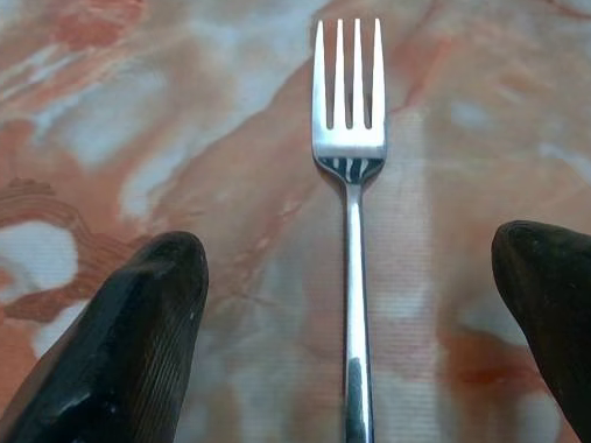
Please compute the straight-line distance between the point at (443, 166) and the steel fork at (349, 157). 2.9cm.
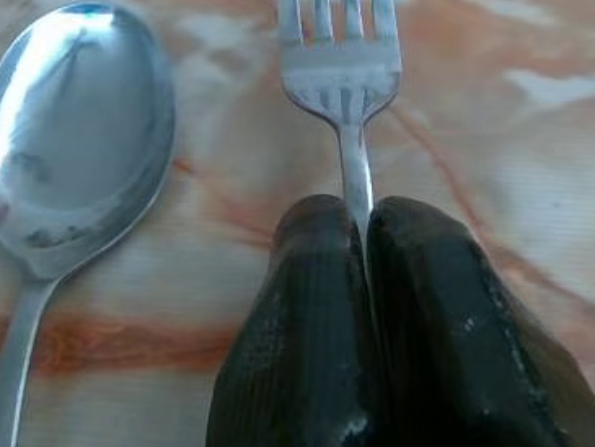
Please compute the straight-line distance between the fork at (341, 70) and the point at (390, 170). 2.4cm.
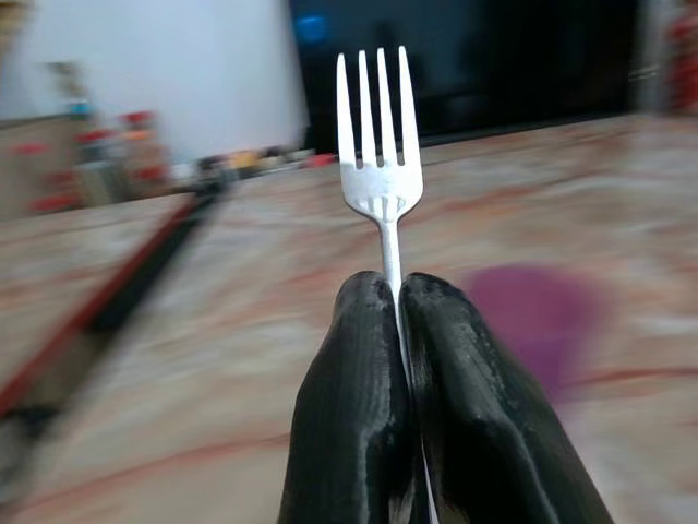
Please compute the straight-line distance between the silver fork at (382, 189) and the point at (155, 432). 29.1cm.
